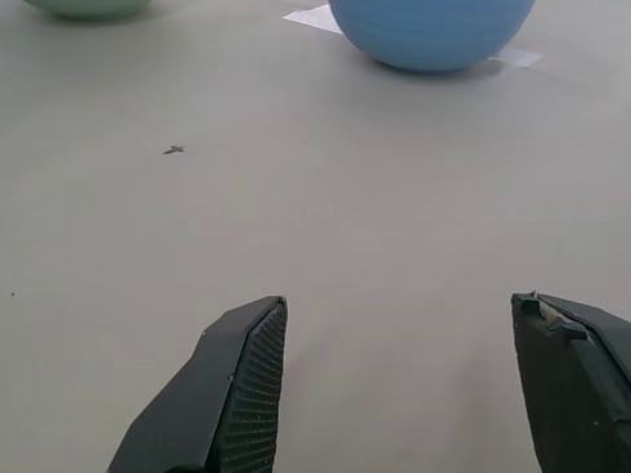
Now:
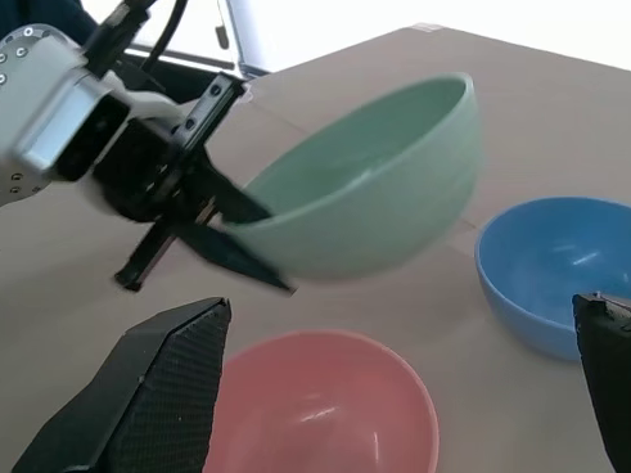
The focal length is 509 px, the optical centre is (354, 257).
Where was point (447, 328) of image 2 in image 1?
[282, 77]
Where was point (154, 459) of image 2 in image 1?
on the gripper
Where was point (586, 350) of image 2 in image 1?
on the gripper
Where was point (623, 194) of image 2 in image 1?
out of view
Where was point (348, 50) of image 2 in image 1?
out of view
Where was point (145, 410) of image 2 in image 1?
on the gripper
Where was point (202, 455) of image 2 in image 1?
on the gripper
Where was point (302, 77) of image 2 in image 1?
out of view
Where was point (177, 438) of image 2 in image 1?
on the gripper
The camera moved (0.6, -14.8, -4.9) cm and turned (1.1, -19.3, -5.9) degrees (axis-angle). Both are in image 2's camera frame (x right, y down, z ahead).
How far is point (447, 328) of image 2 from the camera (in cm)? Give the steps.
In image 1: (282, 77)
Lens distortion: small
With the camera's turn undone = (282, 77) rotated by (-1.1, 19.3, 5.9) degrees = (474, 88)
Shift in y = 88 − 328 = -240 px
Pixels from centre = 88 − 257 = -169 px
Depth = (focal length × move down − pixels from centre × move ahead) ÷ shift = (509 × (-14.8) − (-169) × (-4.9)) ÷ (-240) = (-7533.2 − 828.1) ÷ (-240) = -8361.3 ÷ (-240) = 34.8 cm
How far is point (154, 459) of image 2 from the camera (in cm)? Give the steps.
In image 1: it moves with the camera, so can't triangulate
Depth by eye ≈ 6.7 cm
